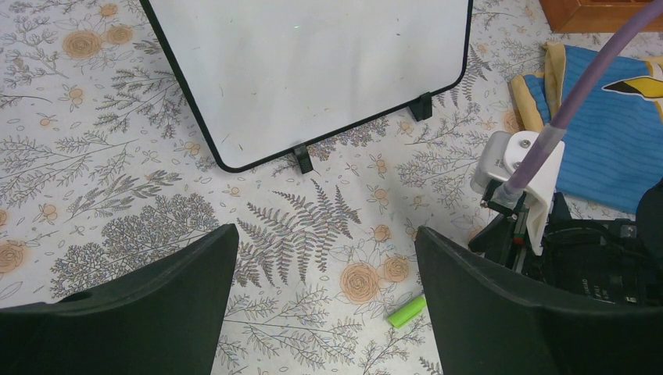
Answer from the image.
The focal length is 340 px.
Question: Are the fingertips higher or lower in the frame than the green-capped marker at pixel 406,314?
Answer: higher

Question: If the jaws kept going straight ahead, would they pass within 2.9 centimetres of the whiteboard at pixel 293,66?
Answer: no

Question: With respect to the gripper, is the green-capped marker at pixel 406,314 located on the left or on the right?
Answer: right

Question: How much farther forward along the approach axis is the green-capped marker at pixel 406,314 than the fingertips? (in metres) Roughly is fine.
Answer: approximately 0.04 metres

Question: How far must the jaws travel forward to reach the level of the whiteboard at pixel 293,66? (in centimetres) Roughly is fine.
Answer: approximately 20 centimetres

